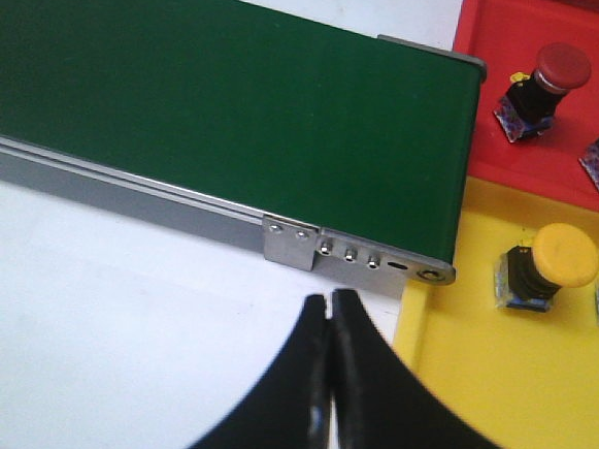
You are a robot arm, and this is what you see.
Relative to the yellow button at (564, 254), is the yellow tray at (553, 381) up or down in the image?
=> down
In this photo, is the yellow button at (564, 254) on the right or the left side of the gripper?
=> right
the move from the yellow tray at (553, 381) to the red button at (562, 63) in camera left/right, up/down, forward/back?
=> 1.6 centimeters right, 20.6 centimeters up, 2.1 centimeters forward
